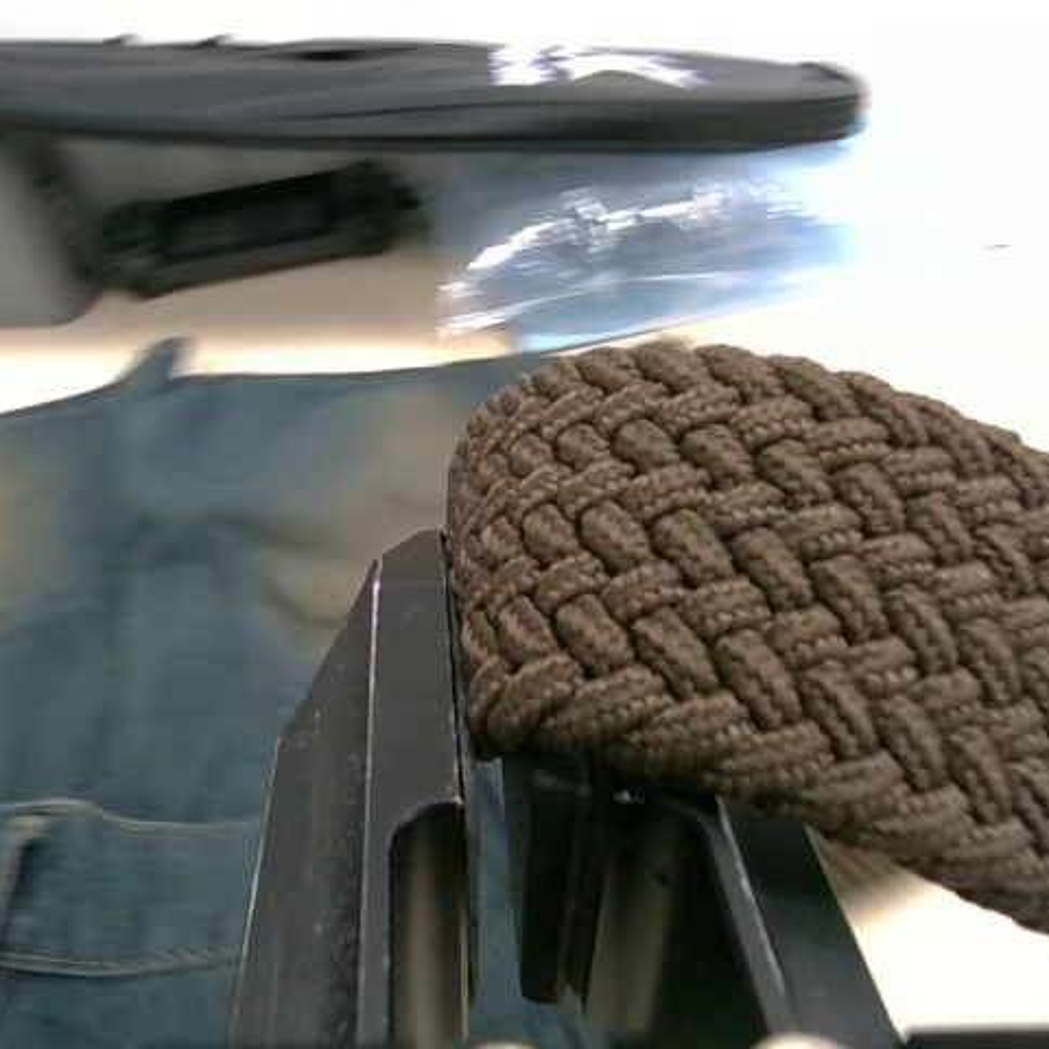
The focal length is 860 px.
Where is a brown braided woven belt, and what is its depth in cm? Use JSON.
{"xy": [800, 637], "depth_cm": 6.0}
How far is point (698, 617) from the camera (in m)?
0.06
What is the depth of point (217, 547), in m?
0.35
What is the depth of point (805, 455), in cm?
6.4
